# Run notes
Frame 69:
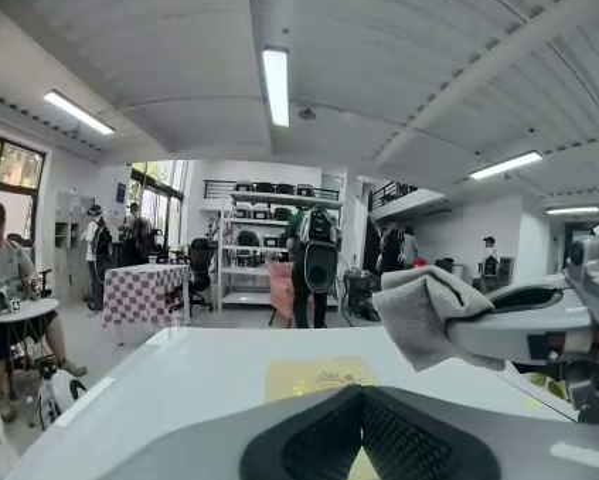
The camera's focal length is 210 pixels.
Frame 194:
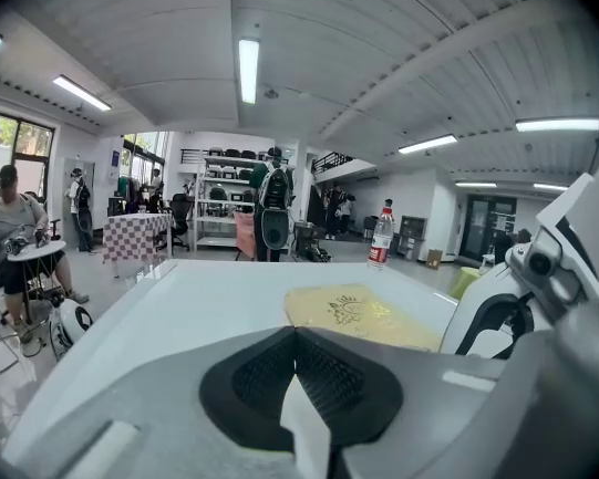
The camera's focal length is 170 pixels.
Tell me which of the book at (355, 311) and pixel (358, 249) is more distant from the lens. pixel (358, 249)
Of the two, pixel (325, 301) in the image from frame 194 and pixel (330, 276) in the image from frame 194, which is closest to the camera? That's pixel (325, 301) in the image from frame 194.
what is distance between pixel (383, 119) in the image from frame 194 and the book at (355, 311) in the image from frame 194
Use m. The distance is about 3.79m.
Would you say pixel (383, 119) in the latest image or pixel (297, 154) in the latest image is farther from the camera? Pixel (297, 154) in the latest image is the more distant one.
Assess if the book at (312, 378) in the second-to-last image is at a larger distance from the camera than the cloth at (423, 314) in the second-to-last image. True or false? True.
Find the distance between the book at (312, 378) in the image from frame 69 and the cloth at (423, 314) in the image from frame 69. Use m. Looks like 0.21m.
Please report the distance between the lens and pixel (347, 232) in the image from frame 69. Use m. Depth: 4.12m.
